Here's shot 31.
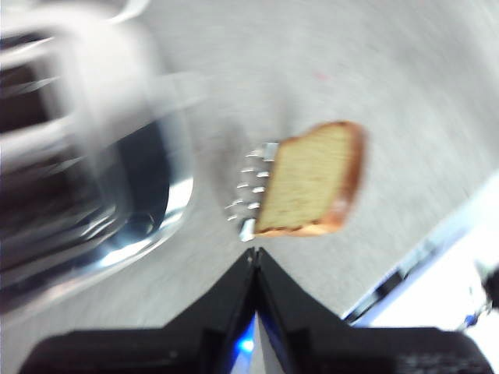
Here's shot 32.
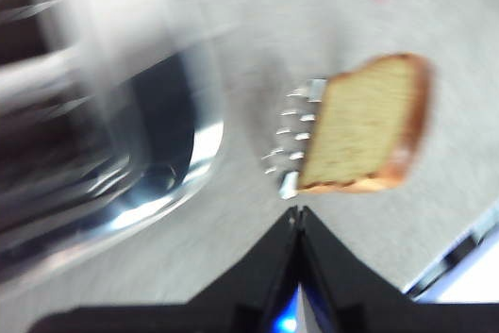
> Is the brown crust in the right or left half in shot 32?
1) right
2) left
1) right
